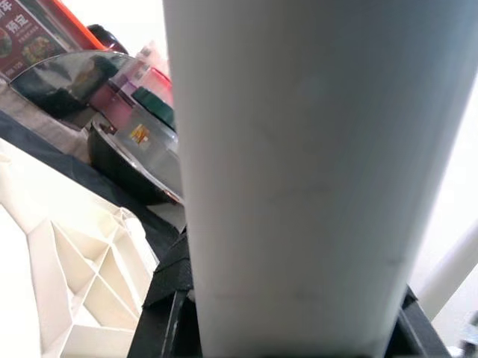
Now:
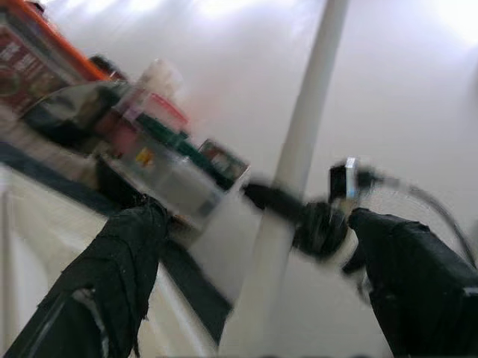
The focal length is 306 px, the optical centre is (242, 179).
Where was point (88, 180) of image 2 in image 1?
[80, 153]
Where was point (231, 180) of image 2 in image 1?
hidden
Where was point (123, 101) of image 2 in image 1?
[121, 74]
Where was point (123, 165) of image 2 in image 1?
[117, 141]
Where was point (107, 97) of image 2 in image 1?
[104, 68]
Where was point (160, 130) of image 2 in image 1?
[158, 106]
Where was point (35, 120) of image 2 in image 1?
[27, 86]
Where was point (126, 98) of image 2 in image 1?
[124, 71]
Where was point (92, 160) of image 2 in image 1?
[85, 133]
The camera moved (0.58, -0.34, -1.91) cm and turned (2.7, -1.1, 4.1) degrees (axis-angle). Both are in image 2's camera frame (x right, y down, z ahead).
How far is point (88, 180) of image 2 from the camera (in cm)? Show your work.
In image 1: (80, 153)
Lens distortion: small
With the camera's turn undone = (80, 153) rotated by (-2.7, 1.1, -4.1) degrees = (87, 179)
Disparity in x = 87 - 88 = -1 px, too small to triangulate
Estimated depth ~ 93.2 cm
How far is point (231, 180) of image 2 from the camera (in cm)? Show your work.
In image 1: hidden, so can't triangulate
Estimated depth ~ 104.5 cm
